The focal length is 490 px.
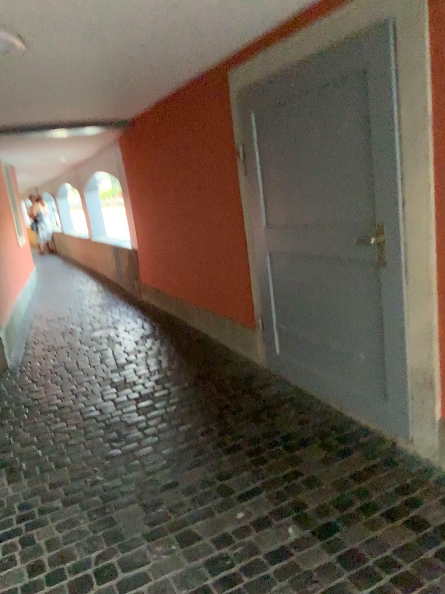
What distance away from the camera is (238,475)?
2340mm

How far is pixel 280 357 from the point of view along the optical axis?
3275mm

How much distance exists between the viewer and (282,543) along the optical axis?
1.88m

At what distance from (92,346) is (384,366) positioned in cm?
289

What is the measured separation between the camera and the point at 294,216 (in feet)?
9.33

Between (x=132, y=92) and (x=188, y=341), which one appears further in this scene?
(x=188, y=341)

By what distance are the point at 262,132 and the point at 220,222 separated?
958 mm

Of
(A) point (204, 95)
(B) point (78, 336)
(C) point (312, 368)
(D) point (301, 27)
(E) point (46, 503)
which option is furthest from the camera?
(B) point (78, 336)

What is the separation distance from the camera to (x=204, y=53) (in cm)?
290

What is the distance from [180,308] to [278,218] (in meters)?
2.20

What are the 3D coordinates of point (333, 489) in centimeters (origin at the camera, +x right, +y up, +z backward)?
(49, -88, -216)

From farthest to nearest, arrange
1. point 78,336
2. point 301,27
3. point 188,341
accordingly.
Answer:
point 78,336
point 188,341
point 301,27

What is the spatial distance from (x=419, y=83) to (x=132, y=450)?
87.7 inches

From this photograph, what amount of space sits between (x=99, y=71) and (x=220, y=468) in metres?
2.40

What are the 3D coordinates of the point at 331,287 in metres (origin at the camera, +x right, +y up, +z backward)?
(0.60, 0.01, -2.67)

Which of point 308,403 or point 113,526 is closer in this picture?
point 113,526

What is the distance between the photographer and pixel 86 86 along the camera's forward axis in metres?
3.30

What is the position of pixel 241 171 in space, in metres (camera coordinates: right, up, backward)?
(0.13, 0.79, -3.28)

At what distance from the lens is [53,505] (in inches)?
88.7

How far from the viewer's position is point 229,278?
3820 millimetres

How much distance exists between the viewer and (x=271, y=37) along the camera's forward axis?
8.86 feet

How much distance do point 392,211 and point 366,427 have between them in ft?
3.83

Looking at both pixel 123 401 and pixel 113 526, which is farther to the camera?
pixel 123 401
